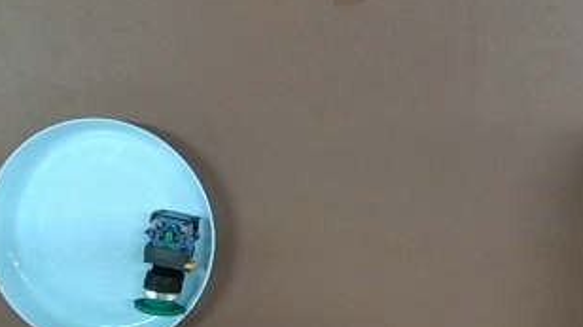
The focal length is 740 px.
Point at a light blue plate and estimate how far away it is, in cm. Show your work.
Pixel: (74, 195)
Opposite edges: (19, 314), (178, 155)
Size in pixels = sqrt((178 - 19)^2 + (314 - 155)^2) = 225 px
Real size ≈ 18.3 cm
Depth = focal length * real size / size in pixels = 740 * 18.3 / 225 = 60.2 cm
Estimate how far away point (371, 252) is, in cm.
57.8
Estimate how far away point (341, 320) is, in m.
0.585
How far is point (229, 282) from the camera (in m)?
0.587
